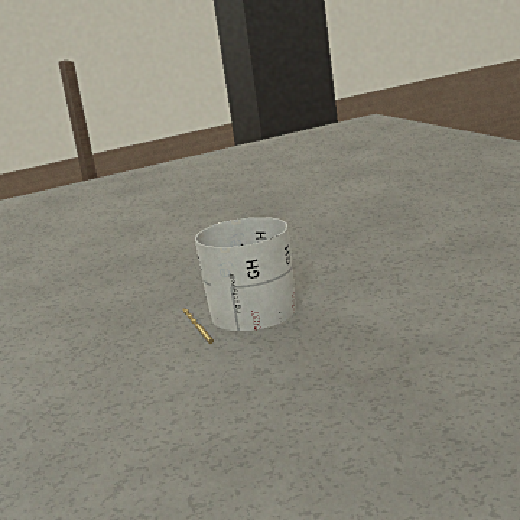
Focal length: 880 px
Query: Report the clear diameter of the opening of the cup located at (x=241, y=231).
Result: approx. 55 mm
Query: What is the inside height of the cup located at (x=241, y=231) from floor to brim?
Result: approx. 46 mm
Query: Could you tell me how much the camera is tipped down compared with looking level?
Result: approx. 19°
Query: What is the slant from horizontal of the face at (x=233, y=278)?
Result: approx. 89°
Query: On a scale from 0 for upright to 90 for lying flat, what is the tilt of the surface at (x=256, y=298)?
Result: approx. 3°
